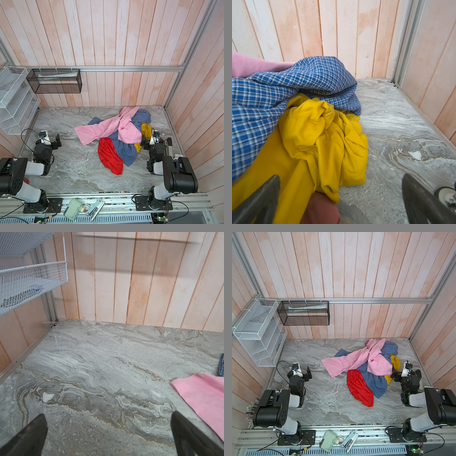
[request] How far do the fingertips need to slide left or right to match up with the yellow fabric near (321, 135)?
[reply] 24mm to the left.
[request] Tell me how much farther the gripper must advance to line up with the yellow fabric near (321, 135).
[reply] 65mm.
